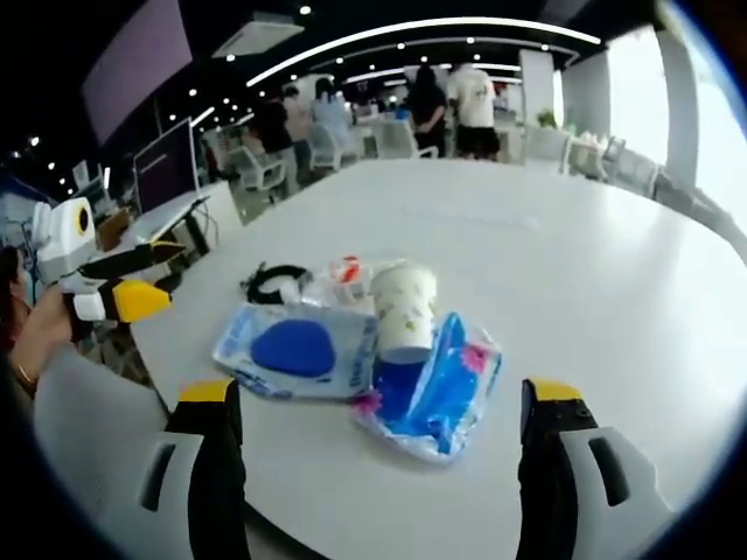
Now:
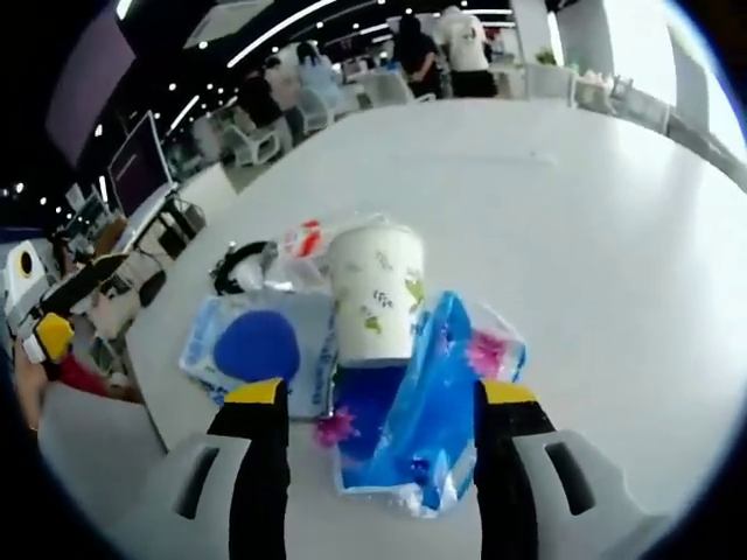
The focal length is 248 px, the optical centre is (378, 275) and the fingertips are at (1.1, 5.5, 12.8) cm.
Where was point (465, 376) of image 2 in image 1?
[460, 371]
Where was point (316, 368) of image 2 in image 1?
[354, 361]
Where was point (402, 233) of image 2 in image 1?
[425, 273]
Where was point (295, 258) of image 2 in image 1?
[338, 283]
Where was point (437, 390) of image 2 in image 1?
[443, 378]
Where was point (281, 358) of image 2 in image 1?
[319, 356]
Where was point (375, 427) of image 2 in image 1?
[399, 401]
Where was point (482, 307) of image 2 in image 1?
[475, 326]
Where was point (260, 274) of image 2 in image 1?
[298, 292]
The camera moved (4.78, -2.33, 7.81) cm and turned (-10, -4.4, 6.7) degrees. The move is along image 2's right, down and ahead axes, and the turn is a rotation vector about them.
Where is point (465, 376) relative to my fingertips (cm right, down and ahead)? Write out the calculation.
In image 1: (460, 371)
Lens distortion: small
With the camera's turn undone = (460, 371) rotated by (10, 4.4, -6.7) degrees = (485, 315)
Shift in y = 315 - 376 = -61 px
Pixels from centre = 315 - 275 = 40 px
Depth = (focal length × move down - pixels from centre × move ahead) / shift = (248 × (-2.33) - 40 × 7.81) / (-61) = (-577.84 - 312.4) / (-61) = -890.24 / (-61) = 14.6 cm
Right of the camera ≈ 5.7 cm
Down from the camera ≈ 6.6 cm
Offset = (right, down, depth) - fingertips = (5.7, 6.6, 14.6) - (1.1, 5.5, 12.8) = (4.6, 1.1, 1.8) cm
Is that point where the fingertips would close? no
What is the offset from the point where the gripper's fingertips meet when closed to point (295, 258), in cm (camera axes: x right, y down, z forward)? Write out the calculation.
In image 1: (338, 283)
Lens distortion: small
With the camera's turn undone = (338, 283) rotated by (10, 4.4, -6.7) degrees = (356, 243)
Shift in x = 356 - 295 = 61 px
Pixels from centre = 356 - 378 = -22 px
Depth = (focal length × move right - pixels from centre × move ahead) / shift = (248 × 4.78 - (-22) × 7.81) / 61 = (1185.44 - (-171.82)) / 61 = 1357.26 / 61 = 22.3 cm
Right of the camera ≈ -7.7 cm
Down from the camera ≈ -1.6 cm
Offset = (right, down, depth) - fingertips = (-7.7, -1.6, 22.3) - (1.1, 5.5, 12.8) = (-8.8, -7.1, 9.5) cm
Is that point where the fingertips would close? no
